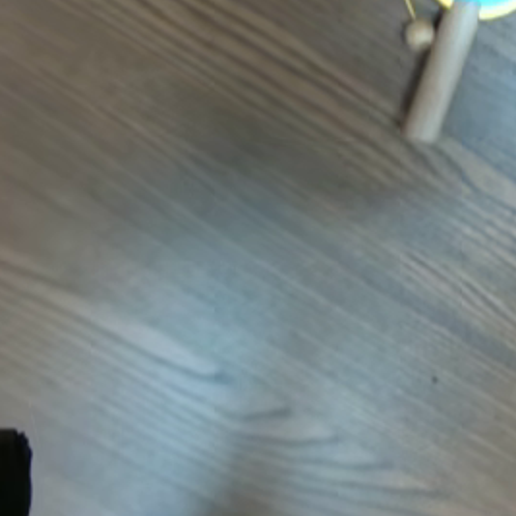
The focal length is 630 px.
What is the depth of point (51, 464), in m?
0.356
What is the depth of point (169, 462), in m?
0.349
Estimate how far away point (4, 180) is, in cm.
30.1
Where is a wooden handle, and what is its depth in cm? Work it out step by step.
Location: (447, 57)
Edges: (417, 142), (468, 0)
Apparent size = sqrt((468 - 417)**2 + (142 - 0)**2) = 151 px
True size ~ 5.8 cm
Depth = focal length * true size / apparent size = 630 * 5.8 / 151 = 24.2 cm
